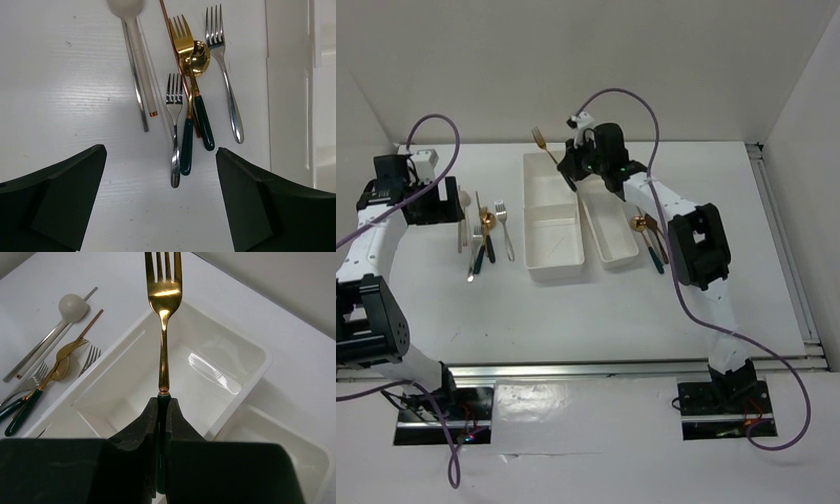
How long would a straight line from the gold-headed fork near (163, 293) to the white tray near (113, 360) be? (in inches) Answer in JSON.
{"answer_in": 5.0}
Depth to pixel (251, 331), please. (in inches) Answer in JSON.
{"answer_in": 11.9}
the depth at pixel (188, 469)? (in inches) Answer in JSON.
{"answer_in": 1.2}
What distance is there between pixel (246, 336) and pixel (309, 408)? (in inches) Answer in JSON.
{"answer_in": 5.2}
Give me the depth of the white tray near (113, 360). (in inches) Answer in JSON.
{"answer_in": 9.4}
